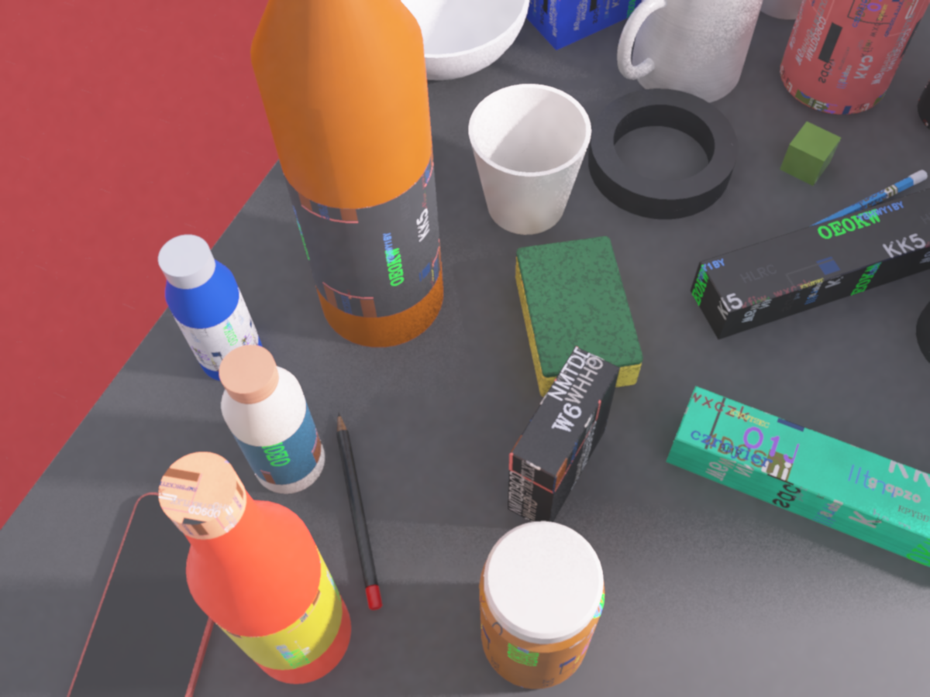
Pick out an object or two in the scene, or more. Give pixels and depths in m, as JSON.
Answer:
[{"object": "jar", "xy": [539, 603], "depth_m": 0.457}, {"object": "mug", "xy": [688, 45], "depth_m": 0.722}]

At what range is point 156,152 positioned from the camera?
161.8 centimetres

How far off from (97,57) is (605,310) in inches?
55.98

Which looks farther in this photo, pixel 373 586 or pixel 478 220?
pixel 478 220

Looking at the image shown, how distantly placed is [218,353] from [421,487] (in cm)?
15.8

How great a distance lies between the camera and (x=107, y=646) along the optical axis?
1.845 ft

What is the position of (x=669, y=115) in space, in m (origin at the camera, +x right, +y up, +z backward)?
(0.160, 0.182, -0.751)

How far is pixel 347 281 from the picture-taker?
59.9 cm

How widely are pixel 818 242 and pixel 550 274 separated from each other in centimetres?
18.5

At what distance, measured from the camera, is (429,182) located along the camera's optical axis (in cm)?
56.2

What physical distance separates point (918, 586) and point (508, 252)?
346 millimetres

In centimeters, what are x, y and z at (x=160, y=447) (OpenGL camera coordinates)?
(-20.1, -6.5, -63.4)

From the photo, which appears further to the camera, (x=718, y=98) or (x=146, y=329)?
(x=146, y=329)

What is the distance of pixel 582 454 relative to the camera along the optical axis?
22.86 inches

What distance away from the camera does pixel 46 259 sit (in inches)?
59.56

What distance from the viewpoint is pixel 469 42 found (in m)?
0.81

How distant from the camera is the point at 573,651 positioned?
48.3 centimetres

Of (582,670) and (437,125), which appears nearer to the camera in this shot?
(582,670)
